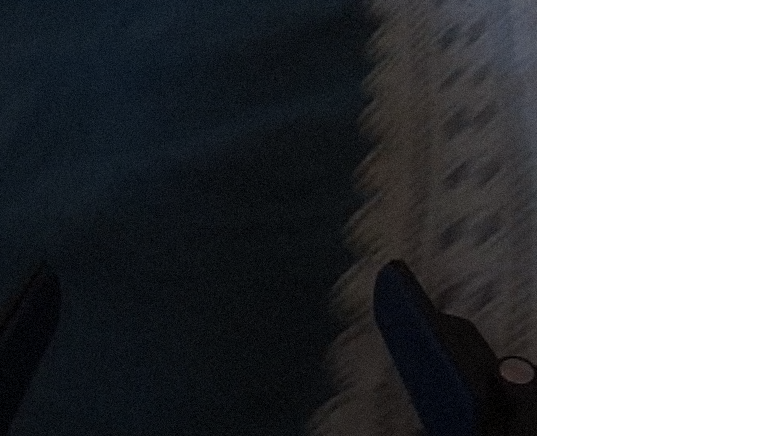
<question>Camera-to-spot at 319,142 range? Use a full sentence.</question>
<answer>Looking through the camera, the spot at 319,142 is about 0.170 m away.</answer>
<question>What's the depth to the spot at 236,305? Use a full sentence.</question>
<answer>From the lens, the spot at 236,305 is about 0.148 m away.</answer>
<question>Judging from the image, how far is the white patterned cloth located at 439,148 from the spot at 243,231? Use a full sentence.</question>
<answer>A string stretched from the white patterned cloth located at 439,148 to the spot at 243,231 would measure 0.074 m.</answer>
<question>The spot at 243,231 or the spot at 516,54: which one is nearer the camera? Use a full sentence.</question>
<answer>Out of the spot at 243,231 and the spot at 516,54, closest to the camera is the spot at 243,231.</answer>
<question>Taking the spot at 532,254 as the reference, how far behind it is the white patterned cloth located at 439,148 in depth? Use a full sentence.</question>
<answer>The additional distance from the camera to the white patterned cloth located at 439,148, beyond the spot at 532,254, is 0.022 m.</answer>
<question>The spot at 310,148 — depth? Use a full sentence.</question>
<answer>The spot at 310,148 lies at roughly 0.169 m from the camera.</answer>
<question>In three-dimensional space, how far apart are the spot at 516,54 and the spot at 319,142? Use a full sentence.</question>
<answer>Going straight from the spot at 516,54 to the spot at 319,142 covers 0.101 m.</answer>
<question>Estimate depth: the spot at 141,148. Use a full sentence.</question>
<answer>The spot at 141,148 has a depth from the camera of 0.178 m.</answer>
